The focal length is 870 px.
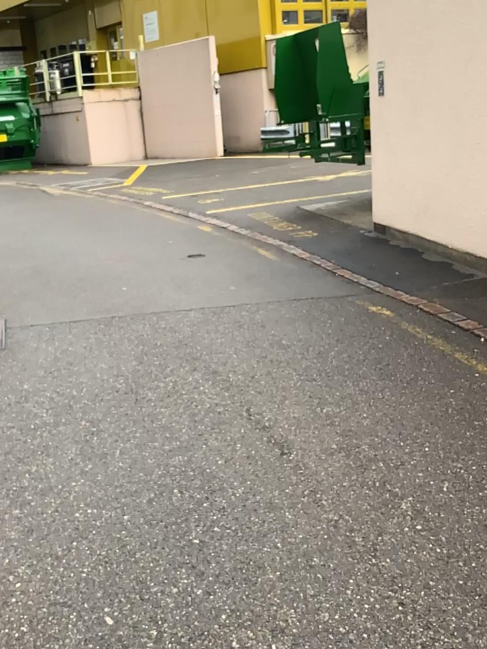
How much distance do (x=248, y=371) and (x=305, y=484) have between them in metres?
1.42

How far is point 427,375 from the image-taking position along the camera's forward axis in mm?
4708

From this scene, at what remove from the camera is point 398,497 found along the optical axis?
3342mm

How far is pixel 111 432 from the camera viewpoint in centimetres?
403

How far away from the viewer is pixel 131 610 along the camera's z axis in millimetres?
2634

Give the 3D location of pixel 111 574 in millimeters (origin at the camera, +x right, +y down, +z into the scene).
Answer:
(-438, 828, 2838)

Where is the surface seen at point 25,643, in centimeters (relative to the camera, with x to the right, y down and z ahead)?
(-63, 93, 248)

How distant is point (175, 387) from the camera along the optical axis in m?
4.59

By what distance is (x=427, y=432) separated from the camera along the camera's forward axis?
156 inches

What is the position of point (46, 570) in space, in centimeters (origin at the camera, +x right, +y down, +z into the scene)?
(-66, 83, 287)

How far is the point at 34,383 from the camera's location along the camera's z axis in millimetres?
4705

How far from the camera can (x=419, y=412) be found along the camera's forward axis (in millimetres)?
4204

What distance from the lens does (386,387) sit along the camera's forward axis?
4.54 metres
